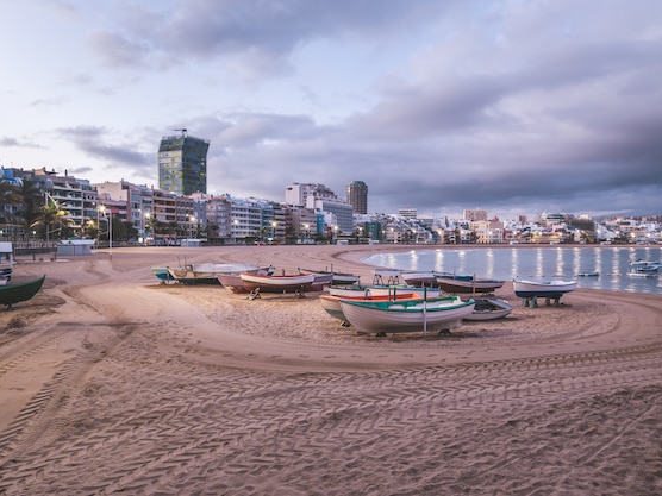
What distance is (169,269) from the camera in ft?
87.8

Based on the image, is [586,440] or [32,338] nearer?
[586,440]

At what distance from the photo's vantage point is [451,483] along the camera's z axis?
508 cm

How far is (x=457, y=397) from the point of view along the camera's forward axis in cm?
782

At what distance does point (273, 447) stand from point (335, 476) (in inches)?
43.5

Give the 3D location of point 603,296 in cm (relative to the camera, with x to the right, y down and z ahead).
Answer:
(1611, 290, 2605)

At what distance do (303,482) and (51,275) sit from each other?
3187 cm

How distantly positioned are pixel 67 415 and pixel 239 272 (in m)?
17.5

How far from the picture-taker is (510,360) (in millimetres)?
10471

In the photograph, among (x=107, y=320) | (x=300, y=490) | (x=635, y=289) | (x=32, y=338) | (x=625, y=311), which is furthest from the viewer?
(x=635, y=289)

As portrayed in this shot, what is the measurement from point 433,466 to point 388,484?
0.73 metres

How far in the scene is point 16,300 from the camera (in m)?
17.1

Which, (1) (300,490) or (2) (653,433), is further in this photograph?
(2) (653,433)

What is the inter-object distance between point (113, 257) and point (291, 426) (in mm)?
49225

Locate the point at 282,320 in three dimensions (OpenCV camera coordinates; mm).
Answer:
(-1755, 2652, 16050)

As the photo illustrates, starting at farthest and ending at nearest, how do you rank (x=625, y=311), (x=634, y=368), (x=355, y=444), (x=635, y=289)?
(x=635, y=289) → (x=625, y=311) → (x=634, y=368) → (x=355, y=444)

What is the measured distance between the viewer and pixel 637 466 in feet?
18.0

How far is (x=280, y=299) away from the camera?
22209mm

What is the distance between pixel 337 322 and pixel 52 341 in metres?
8.53

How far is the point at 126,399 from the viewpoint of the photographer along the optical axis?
779cm

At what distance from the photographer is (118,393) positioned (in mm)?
8080

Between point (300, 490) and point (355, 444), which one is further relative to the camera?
point (355, 444)

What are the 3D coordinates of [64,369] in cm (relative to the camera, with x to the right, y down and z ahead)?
(-565, 258, 937)
